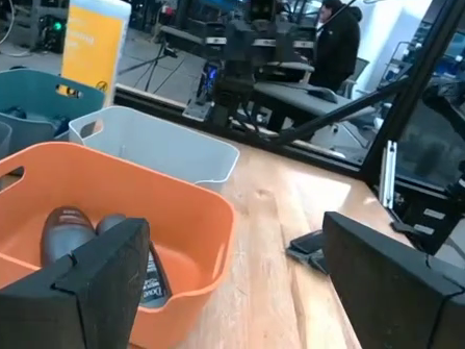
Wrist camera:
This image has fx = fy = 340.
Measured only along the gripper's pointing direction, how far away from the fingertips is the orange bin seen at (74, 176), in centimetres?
22.4

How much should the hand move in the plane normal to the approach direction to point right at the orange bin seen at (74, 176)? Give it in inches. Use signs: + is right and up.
[-5.7, -2.9]

